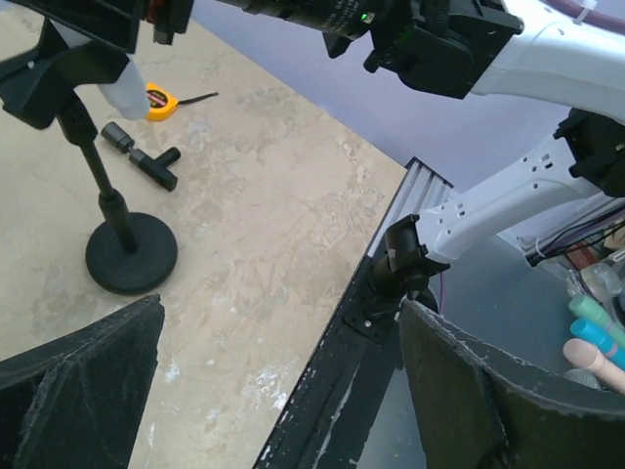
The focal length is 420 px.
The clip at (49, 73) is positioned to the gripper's left.
